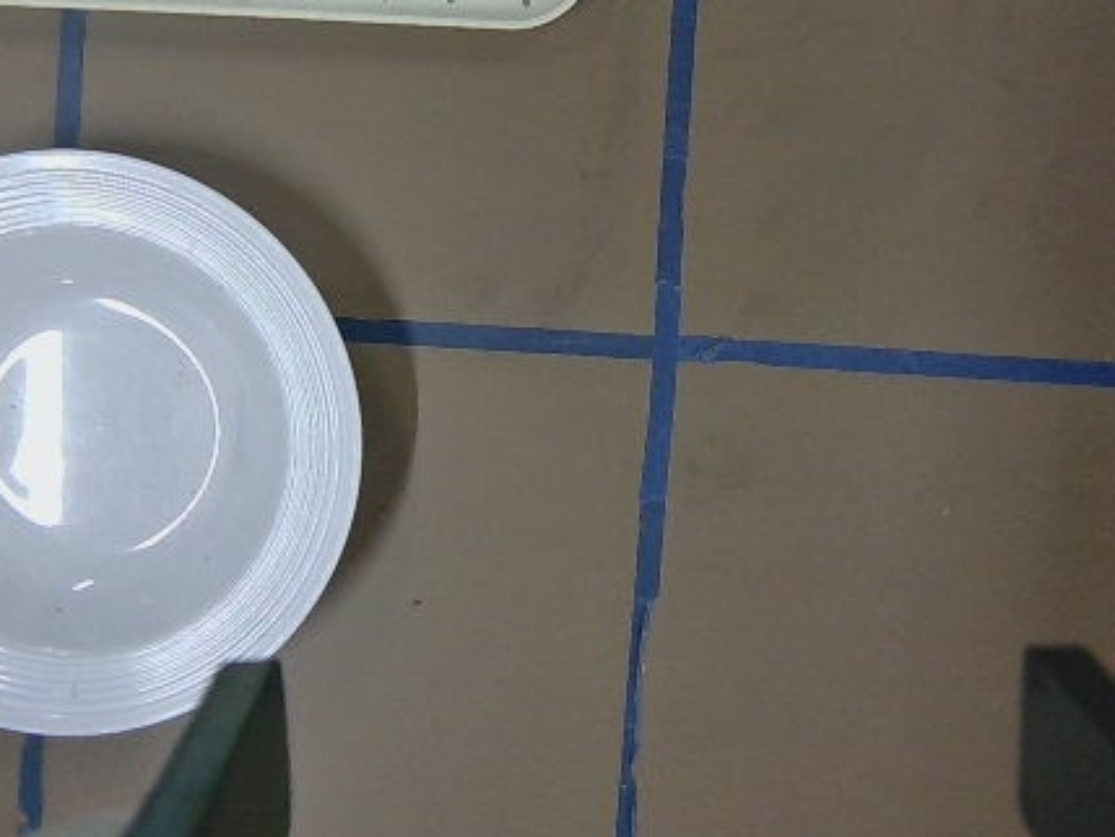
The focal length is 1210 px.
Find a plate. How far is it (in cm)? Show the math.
Location: (68, 440)
Edge pixels: (66, 152), (66, 736)
Size in the image = 736 - 152 = 584 px
True size ~ 22.3 cm
Distance = focal length * true size / size in the image = 1210 * 22.3 / 584 = 46.2 cm
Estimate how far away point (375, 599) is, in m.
0.491
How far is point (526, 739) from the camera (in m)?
0.493
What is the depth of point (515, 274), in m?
0.487
